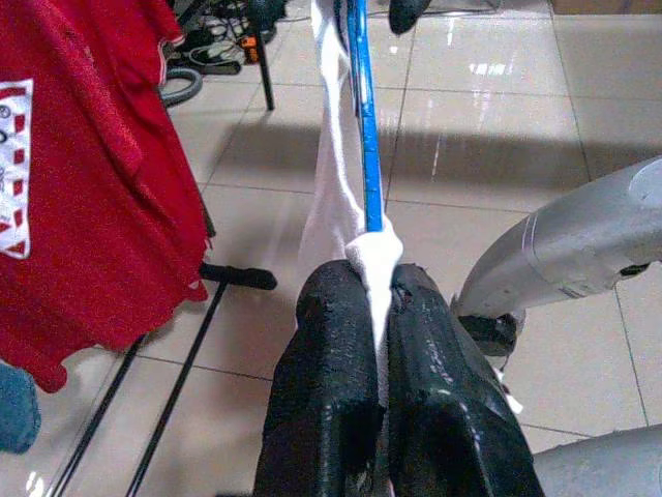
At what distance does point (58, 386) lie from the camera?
2.609 feet

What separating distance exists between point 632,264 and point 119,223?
65.8 cm

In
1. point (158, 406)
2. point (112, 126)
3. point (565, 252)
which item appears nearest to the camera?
point (565, 252)

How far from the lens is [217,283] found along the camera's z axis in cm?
109.6

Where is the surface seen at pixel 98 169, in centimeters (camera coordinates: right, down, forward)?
(-31.9, -11.0, 56.4)

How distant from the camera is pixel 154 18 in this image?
22.81 inches

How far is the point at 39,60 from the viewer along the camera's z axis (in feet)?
1.482

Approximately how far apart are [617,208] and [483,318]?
0.233 m

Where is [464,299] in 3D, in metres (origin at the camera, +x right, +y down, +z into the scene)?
(0.170, 0.064, 0.532)

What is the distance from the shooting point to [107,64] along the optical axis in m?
0.581

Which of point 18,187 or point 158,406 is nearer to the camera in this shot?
point 18,187

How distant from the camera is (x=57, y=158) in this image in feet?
1.742

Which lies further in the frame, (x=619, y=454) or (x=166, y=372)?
(x=166, y=372)

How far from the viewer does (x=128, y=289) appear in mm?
739

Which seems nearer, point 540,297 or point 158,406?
point 540,297

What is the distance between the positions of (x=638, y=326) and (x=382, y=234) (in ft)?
3.665

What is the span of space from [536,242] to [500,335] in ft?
0.572

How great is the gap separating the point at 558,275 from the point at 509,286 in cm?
6.0

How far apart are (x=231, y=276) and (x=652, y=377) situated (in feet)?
3.252

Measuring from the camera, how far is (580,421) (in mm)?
851

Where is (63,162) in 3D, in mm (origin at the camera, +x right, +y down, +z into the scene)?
(-350, -115, 537)

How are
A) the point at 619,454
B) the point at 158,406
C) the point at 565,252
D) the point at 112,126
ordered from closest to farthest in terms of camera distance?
the point at 619,454 → the point at 565,252 → the point at 112,126 → the point at 158,406

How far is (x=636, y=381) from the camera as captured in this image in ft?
2.899
